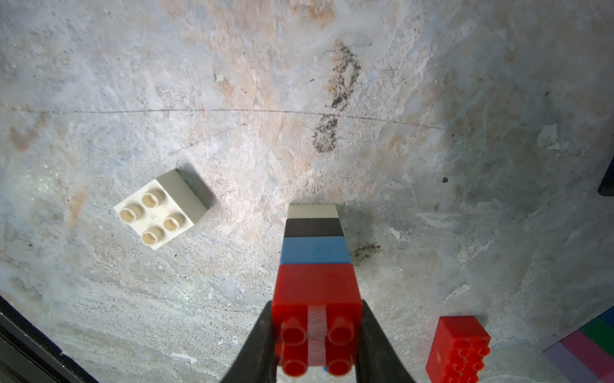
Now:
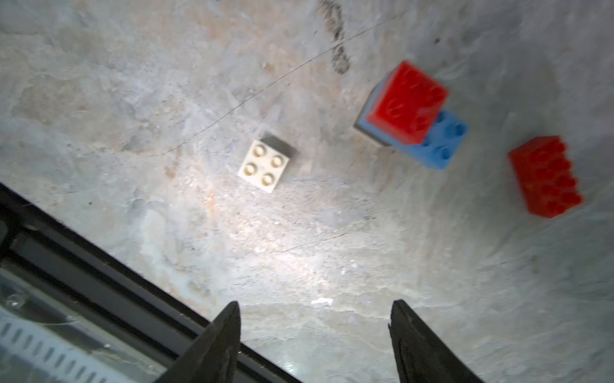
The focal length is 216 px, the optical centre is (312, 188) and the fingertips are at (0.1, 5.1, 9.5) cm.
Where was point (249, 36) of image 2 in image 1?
[215, 23]
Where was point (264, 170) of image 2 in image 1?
[154, 221]
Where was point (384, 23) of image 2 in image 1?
[401, 124]
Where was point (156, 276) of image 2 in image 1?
out of view
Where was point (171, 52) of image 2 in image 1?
out of view
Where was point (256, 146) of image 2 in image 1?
[151, 193]
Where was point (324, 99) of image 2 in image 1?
[283, 168]
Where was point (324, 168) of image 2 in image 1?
[245, 240]
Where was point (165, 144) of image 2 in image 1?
[20, 98]
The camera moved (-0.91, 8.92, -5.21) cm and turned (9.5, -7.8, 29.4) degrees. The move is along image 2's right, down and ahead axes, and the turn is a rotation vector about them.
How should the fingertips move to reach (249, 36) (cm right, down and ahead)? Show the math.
Match in image 1: (215, 23)
Lens distortion: small
With the camera's turn undone = (215, 23) rotated by (-9.5, 7.8, -29.4) degrees = (204, 131)
Parallax in y = 131 − 36 = 95 px
Pixels from centre = 131 − 188 = -57 px
Depth = (focal length × move down − pixels from centre × move ahead) / parallax = (216 × 8.92 − (-57) × (-5.21)) / 95 = (1926.72 − 296.97) / 95 = 1629.75 / 95 = 17.2 cm
Right of the camera ≈ -5.0 cm
Down from the camera ≈ -11.4 cm
Offset = (right, down, depth) − fingertips = (-5.0, -11.4, 17.2) − (0.1, 5.1, 9.5) = (-5.1, -16.5, 7.7) cm
Is that point where the fingertips would close? no
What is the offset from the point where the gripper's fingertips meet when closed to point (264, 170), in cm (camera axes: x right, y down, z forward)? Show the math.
Match in image 1: (154, 221)
Lens distortion: small
With the camera's turn undone = (154, 221) rotated by (-9.5, 7.8, -29.4) degrees = (229, 320)
Parallax in y = 320 − 170 = 150 px
Pixels from centre = 320 − 188 = 132 px
Depth = (focal length × move down − pixels from centre × move ahead) / parallax = (216 × 8.92 − 132 × (-5.21)) / 150 = (1926.72 − (-687.72)) / 150 = 2614.44 / 150 = 17.4 cm
Right of the camera = (x − centre x) × depth / focal length = (264 − 312) × 17.4 / 216 = -3.9 cm
Down from the camera = (y − centre y) × depth / focal length = (170 − 188) × 17.4 / 216 = -1.4 cm
Offset = (right, down, depth) − fingertips = (-3.9, -1.4, 17.4) − (0.1, 5.1, 9.5) = (-4.0, -6.5, 7.9) cm
Is that point where the fingertips would close? no
